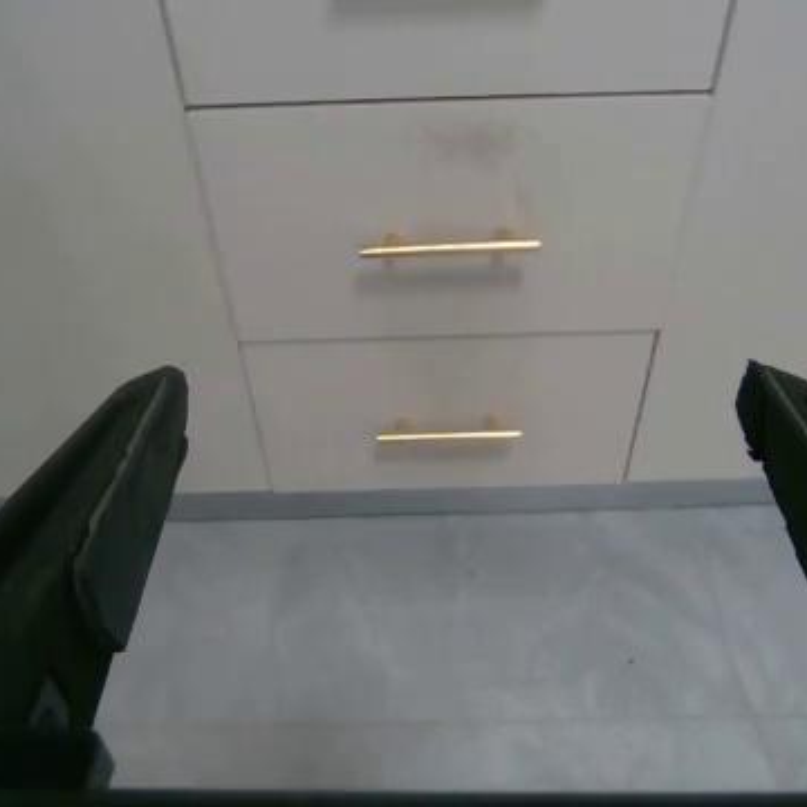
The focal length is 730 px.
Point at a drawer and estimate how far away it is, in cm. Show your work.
Location: (548, 388)
Edges: (258, 417), (636, 408)
Apparent span = √((636 − 258)² + (417 − 408)²) = 378 px
Real span ≈ 40.9 cm
Distance = focal length × real span / apparent span = 730 × 40.9 / 378 = 79.0 cm
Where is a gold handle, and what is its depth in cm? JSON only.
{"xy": [494, 433], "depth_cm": 79.2}
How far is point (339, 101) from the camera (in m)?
0.56
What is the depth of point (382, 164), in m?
0.60
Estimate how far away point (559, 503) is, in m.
0.93
